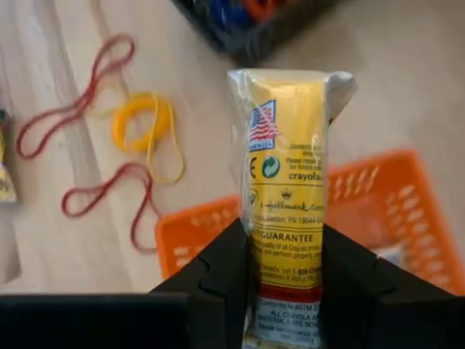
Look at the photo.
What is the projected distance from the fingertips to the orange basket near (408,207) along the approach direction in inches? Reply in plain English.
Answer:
I'd say 2.7 inches.
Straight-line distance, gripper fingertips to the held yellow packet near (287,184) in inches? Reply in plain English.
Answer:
My estimate: 1.3 inches.
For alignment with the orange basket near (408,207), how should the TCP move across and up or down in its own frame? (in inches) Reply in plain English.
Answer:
The gripper should go 3.3 inches to the right and 1.0 inches down.
